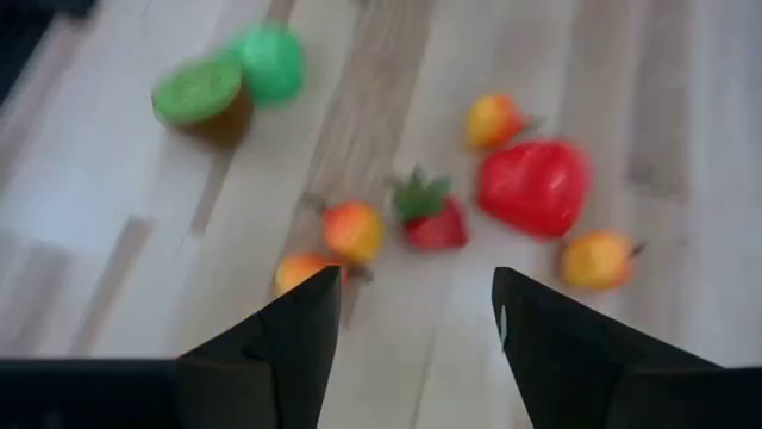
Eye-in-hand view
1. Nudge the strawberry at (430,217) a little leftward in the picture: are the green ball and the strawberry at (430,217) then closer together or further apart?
closer together
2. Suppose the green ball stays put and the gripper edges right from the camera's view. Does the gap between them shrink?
no
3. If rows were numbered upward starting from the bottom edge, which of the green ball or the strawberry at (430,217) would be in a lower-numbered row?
the strawberry
